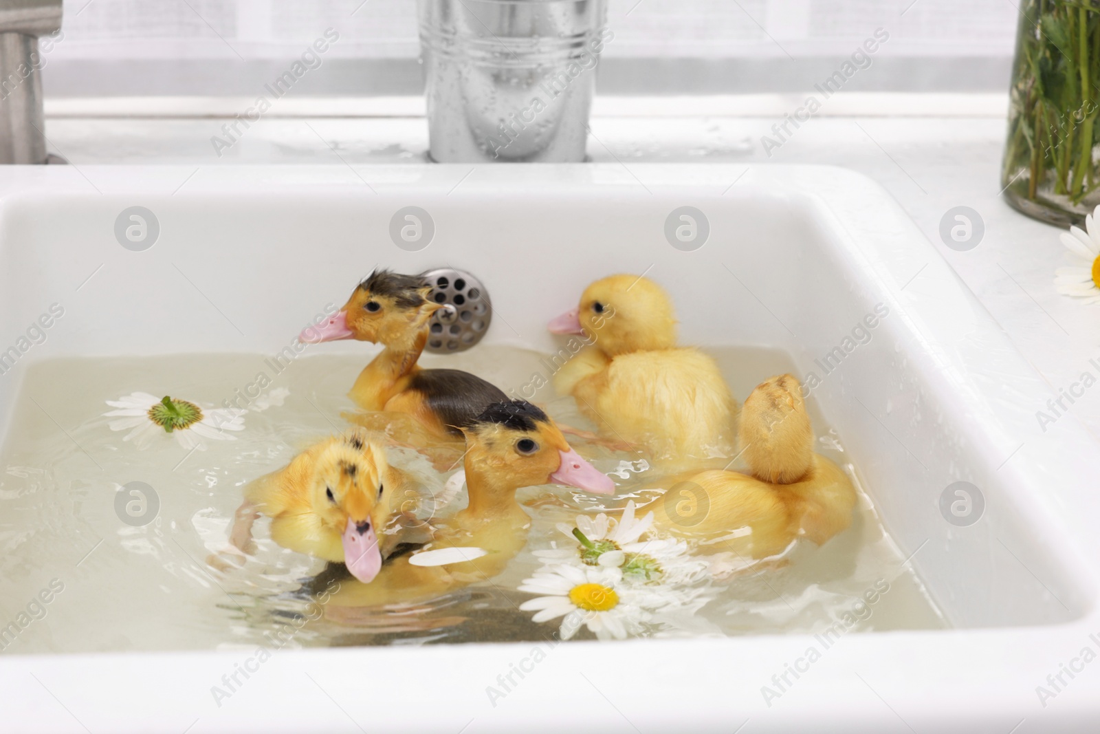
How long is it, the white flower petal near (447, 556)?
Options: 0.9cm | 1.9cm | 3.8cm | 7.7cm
3.8cm
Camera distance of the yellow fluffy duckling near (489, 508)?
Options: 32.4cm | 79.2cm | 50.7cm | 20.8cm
79.2cm
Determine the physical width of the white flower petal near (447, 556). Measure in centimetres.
0.8cm
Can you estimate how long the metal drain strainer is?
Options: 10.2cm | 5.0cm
5.0cm
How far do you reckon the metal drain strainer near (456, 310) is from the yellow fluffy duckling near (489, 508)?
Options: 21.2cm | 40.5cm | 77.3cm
21.2cm
